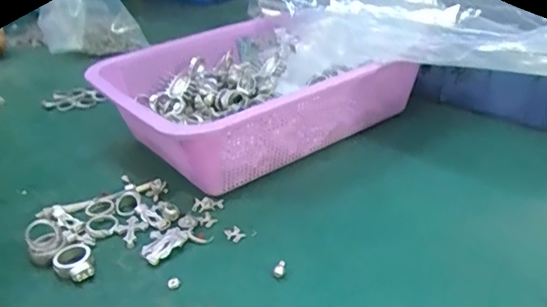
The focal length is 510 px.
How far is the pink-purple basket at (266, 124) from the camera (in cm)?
50.9
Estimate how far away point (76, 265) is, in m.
0.35
